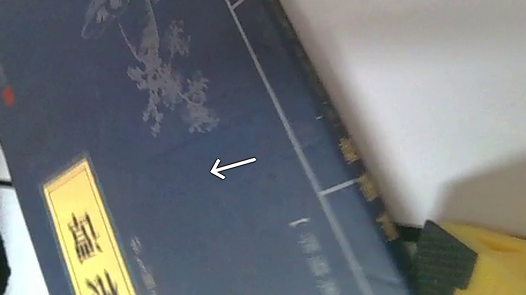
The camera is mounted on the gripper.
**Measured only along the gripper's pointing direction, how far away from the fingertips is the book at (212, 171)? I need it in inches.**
1.2 in

